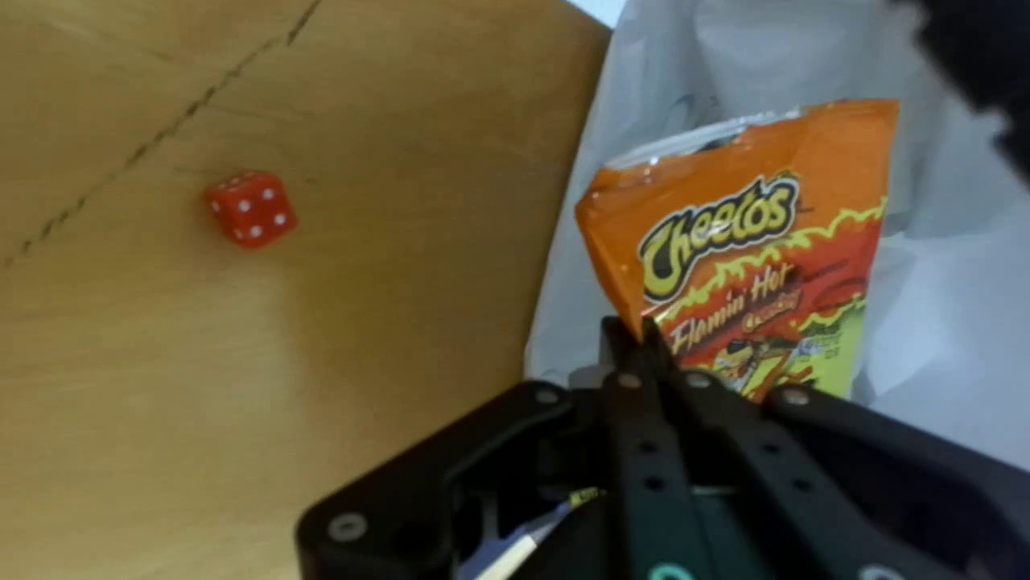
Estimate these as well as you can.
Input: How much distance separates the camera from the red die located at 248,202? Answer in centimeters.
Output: Roughly 15.5 cm.
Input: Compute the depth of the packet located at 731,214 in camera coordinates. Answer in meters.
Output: Roughly 0.150 m.
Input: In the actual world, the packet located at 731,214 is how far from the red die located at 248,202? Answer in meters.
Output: Roughly 0.125 m.
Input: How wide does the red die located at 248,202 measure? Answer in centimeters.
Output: Roughly 1.8 cm.
